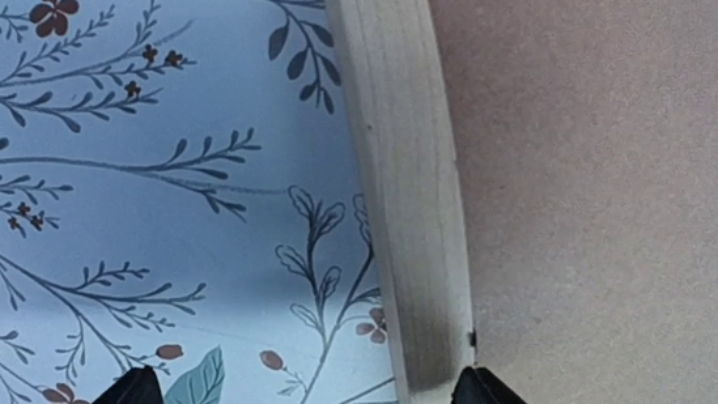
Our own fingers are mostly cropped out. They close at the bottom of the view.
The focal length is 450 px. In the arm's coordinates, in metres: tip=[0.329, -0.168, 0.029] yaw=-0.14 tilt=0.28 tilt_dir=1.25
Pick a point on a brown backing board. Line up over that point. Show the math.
Brown backing board: at (582, 38)
Spot straight below the gripper: (303, 332)
Offset right in the picture: about 0.079 m
Offset up in the picture: about 0.085 m
Picture right, in the arm's axes = (cos(yaw), sin(yaw)) = (cos(-0.14), sin(-0.14)) = (0.990, -0.140)
Picture up, in the arm's axes = (-sin(yaw), cos(yaw)) = (0.140, 0.990)
Move = offset right * picture right + offset up * picture up = 0.079 * (0.990, -0.140) + 0.085 * (0.140, 0.990) = (0.090, 0.073) m
New position = tip + move = (0.329, -0.168) + (0.090, 0.073) = (0.419, -0.095) m
Length of the move = sqrt(0.090^2 + 0.073^2) = 0.116 m
Lined up before the move (within 0.02 m)? 0.116 >= 0.02, so no
